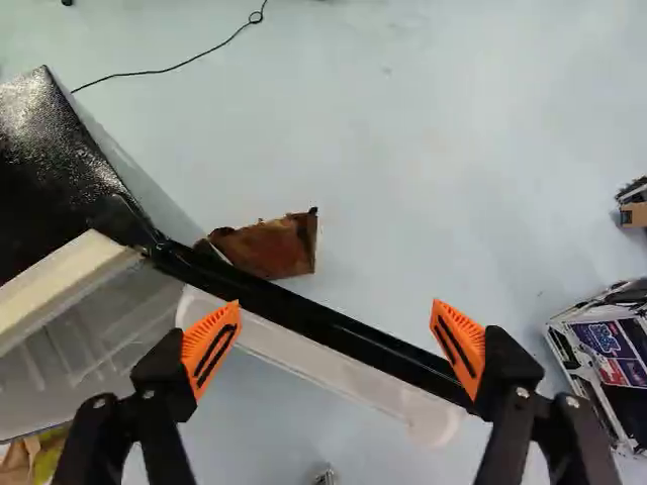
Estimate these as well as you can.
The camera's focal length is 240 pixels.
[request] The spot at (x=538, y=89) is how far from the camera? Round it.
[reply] 6 feet
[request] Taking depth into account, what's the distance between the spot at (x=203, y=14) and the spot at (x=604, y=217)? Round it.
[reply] 10 feet
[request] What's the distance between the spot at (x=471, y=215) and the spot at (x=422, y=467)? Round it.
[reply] 4 feet
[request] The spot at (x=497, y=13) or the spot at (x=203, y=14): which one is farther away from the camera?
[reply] the spot at (x=497, y=13)
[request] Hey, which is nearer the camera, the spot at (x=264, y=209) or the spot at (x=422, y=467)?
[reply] the spot at (x=422, y=467)
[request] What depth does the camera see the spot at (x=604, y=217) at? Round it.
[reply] 5 feet
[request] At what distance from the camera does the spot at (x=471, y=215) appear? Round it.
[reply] 4 feet
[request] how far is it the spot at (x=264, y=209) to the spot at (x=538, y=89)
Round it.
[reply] 7 feet
